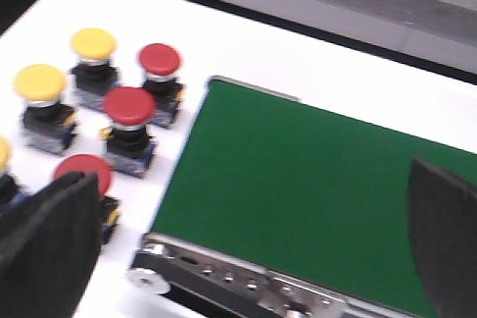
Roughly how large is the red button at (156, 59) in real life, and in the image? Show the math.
Real size: about 3.4 cm
Edges: (139, 59), (180, 59)
Size in the image = 180 - 139 = 41 px
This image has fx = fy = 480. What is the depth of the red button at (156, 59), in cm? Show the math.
Depth = focal length * real size / size in the image = 480 * 3.4 / 41 = 39.8 cm
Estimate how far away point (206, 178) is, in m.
0.33
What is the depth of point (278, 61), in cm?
54.0
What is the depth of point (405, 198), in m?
0.35
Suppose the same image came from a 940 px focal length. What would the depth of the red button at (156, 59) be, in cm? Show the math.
Depth = focal length * real size / size in the image = 940 * 3.4 / 41 = 78.0 cm
